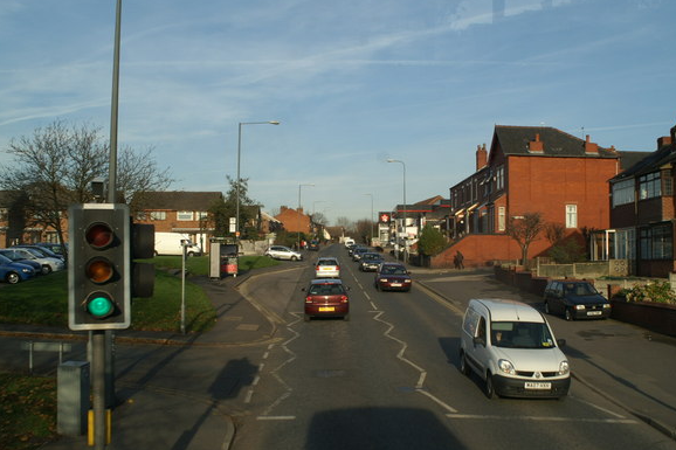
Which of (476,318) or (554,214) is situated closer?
(476,318)

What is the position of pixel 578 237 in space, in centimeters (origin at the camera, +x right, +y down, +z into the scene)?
(2231, 120, 5381)

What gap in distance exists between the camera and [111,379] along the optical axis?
10.1 metres

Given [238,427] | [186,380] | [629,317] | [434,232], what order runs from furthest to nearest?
1. [434,232]
2. [629,317]
3. [186,380]
4. [238,427]

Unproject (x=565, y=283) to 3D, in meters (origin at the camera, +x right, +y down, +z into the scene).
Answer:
(9.61, 2.47, 24.48)

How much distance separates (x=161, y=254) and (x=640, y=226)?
144 ft

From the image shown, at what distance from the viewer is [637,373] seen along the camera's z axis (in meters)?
14.0

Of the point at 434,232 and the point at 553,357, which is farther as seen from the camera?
the point at 434,232

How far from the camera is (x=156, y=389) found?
1197cm

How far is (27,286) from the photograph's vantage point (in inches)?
884

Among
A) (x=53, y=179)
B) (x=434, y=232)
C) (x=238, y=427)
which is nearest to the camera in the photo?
(x=238, y=427)

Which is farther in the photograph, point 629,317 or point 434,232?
point 434,232

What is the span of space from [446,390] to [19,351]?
1022cm

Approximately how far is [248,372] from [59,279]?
1418 cm

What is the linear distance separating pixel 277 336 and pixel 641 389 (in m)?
11.0

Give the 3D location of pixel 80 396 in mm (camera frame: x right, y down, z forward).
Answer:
(-3859, 2575, 8823)

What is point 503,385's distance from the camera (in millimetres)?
10876

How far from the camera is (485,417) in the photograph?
10.1m

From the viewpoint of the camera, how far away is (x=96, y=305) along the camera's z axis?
5.02 m

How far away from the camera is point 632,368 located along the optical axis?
14.6 m

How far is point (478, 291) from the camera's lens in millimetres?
33509

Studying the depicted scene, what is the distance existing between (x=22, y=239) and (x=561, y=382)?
59.2 meters

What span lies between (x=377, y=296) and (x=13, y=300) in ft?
57.8
